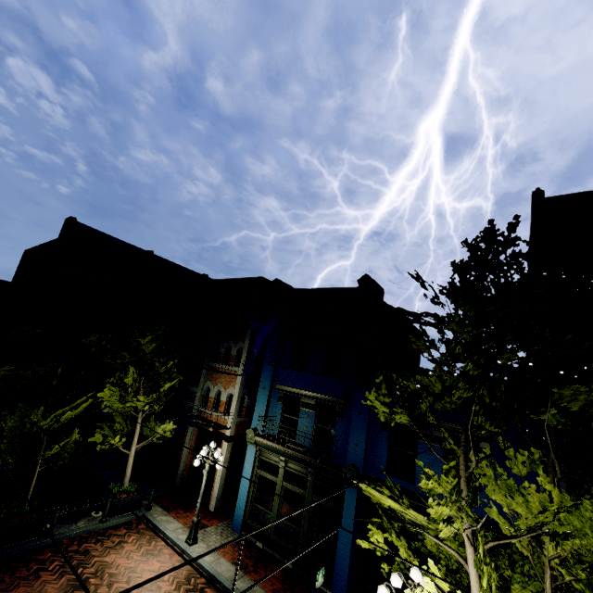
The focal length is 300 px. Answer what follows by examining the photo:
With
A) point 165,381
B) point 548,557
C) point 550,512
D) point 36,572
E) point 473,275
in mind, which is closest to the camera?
point 550,512

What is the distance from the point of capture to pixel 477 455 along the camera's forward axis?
9.30 m

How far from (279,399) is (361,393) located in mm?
4216

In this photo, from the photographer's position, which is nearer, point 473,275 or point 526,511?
point 526,511

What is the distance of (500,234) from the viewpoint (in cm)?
668

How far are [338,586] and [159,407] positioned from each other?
30.1ft

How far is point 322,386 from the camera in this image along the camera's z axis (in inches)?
508

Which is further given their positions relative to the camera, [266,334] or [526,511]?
[266,334]

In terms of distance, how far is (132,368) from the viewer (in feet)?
40.0

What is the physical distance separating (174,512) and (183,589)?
4.58 m

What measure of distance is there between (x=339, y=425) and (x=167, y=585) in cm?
758

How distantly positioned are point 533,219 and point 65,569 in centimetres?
1941

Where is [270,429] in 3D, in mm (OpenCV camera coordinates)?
(-1229, 6191, 13805)

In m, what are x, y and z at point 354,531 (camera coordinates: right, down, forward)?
(2.03, 8.25, 10.41)

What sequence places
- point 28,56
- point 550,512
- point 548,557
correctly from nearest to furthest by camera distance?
point 550,512
point 548,557
point 28,56

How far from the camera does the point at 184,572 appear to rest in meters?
10.2

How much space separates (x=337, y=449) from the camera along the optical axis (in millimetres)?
11734

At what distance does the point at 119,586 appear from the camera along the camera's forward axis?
9195 mm

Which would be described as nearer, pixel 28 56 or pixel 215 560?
pixel 215 560

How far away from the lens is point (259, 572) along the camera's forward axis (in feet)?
35.2

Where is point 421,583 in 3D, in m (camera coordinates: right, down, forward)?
(2.64, 6.06, 6.27)

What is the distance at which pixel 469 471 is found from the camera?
6.28m

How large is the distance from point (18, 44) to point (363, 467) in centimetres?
12243
